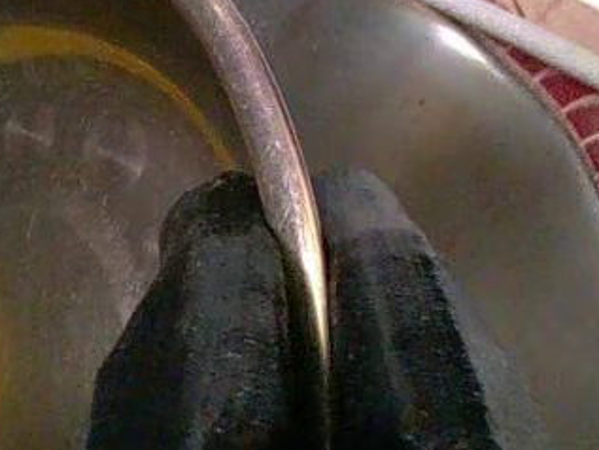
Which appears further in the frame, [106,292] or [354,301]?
[106,292]

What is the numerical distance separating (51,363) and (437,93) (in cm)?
20.8

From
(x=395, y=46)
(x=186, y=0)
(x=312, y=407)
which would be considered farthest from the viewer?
(x=395, y=46)

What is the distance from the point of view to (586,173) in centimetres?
26.6

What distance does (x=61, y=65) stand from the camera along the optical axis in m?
0.143

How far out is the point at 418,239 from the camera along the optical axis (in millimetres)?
76

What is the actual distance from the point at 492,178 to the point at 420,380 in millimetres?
242

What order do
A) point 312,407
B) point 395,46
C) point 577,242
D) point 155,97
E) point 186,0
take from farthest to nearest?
point 395,46 > point 577,242 > point 155,97 > point 186,0 > point 312,407

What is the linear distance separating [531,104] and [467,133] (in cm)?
2.6

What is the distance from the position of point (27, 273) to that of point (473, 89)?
204 millimetres

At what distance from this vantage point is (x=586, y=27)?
1.189ft

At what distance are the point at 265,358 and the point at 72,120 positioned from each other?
3.71 inches

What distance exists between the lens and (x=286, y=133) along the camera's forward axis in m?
0.082

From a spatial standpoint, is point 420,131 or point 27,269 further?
point 420,131

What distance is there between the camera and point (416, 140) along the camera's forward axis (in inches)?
12.32

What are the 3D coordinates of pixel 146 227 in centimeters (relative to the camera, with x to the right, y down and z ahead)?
(-2.6, 0.0, 12.9)

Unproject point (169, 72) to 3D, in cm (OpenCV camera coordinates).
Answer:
(-2.2, -2.6, 12.7)

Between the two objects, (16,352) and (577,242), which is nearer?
(16,352)

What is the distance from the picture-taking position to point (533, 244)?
0.270 meters

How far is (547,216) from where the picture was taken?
0.270 m

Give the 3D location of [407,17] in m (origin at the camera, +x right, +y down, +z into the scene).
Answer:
(0.042, -0.080, 0.292)

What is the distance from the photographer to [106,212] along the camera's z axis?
0.136 meters

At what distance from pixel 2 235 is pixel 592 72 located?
0.229 m
